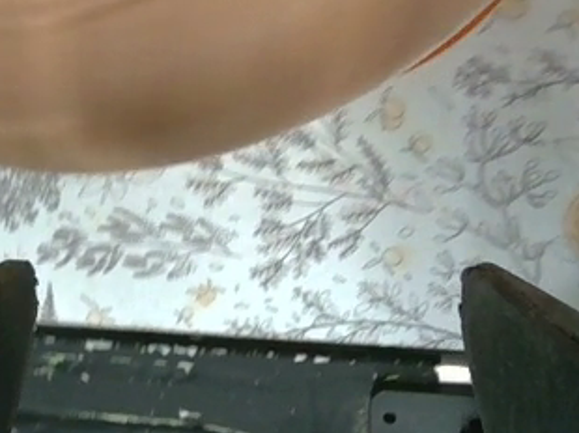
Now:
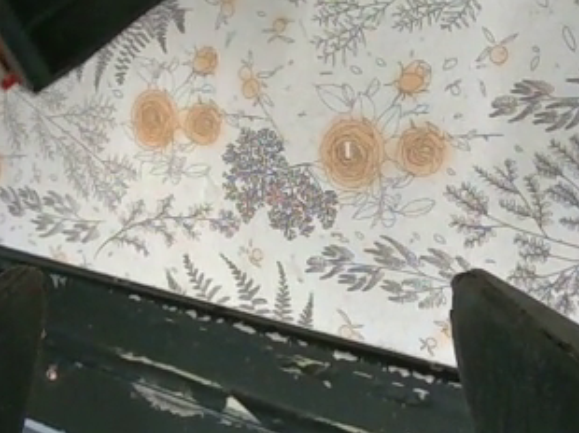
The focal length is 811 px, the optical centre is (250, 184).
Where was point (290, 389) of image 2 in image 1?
[46, 390]
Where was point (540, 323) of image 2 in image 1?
on the gripper
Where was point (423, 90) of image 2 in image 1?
hidden
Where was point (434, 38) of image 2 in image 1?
out of view
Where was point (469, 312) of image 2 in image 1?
on the gripper
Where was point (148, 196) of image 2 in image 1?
out of view
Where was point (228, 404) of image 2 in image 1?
out of view
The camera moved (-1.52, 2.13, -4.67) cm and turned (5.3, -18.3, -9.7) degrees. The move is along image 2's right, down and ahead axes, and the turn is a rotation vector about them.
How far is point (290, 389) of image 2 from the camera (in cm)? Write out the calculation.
In image 1: (46, 390)
Lens distortion: small
Without the rotation = (46, 390) rotated by (-5.3, 18.3, 9.7) degrees = (269, 448)
Disparity in y = 448 − 389 = 59 px
Pixels from centre = 448 − 184 = 264 px
Depth = (focal length × move down − pixels from centre × move ahead) / disparity = (811 × 2.13 − 264 × (-4.67)) / 59 = (1727.43 − (-1232.88)) / 59 = 2960.31 / 59 = 50.2 cm
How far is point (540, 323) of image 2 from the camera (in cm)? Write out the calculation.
In image 1: it moves with the camera, so can't triangulate
Estimated depth ≈ 11.0 cm
